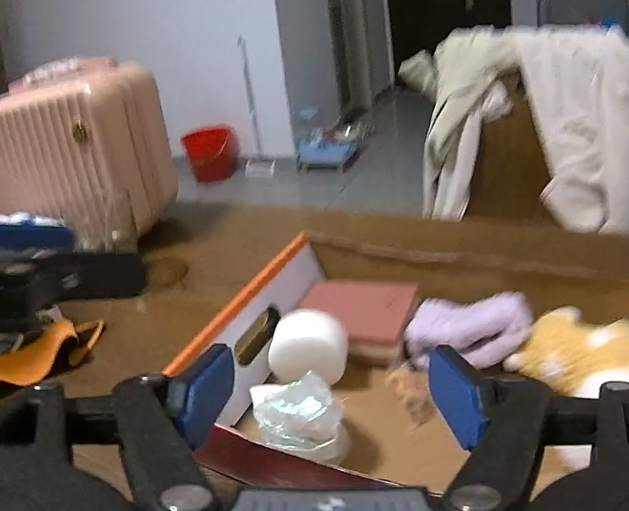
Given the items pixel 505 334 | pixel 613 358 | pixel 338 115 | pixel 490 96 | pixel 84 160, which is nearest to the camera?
pixel 613 358

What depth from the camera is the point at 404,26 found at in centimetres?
426.9

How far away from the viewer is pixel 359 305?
41.5cm

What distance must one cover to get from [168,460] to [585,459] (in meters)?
0.251

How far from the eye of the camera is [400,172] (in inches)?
108.02

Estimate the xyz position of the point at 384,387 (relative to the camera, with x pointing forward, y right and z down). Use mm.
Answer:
(374, 54, 104)

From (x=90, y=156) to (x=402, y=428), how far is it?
47.6 centimetres

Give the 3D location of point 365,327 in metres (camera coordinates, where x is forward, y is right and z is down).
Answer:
(0.391, 0.040, 0.058)

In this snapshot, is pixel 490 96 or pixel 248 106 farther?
pixel 248 106

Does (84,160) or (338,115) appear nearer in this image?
(84,160)

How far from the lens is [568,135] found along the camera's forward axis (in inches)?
35.68

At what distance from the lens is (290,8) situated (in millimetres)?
2651

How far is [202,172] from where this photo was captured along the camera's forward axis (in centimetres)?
291.2

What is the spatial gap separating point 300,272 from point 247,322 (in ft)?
0.276

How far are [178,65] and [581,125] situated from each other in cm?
261.5

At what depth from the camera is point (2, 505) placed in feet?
0.160

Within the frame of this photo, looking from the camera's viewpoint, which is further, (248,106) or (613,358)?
(248,106)

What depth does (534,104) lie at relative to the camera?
92.9 cm

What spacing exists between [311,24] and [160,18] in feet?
3.210

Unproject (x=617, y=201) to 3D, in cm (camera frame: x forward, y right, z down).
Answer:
(87.5, 62.4, -10.9)

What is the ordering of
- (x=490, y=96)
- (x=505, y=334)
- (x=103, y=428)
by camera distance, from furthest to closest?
(x=490, y=96), (x=505, y=334), (x=103, y=428)

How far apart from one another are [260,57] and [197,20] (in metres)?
0.476

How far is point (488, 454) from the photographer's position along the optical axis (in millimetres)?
68
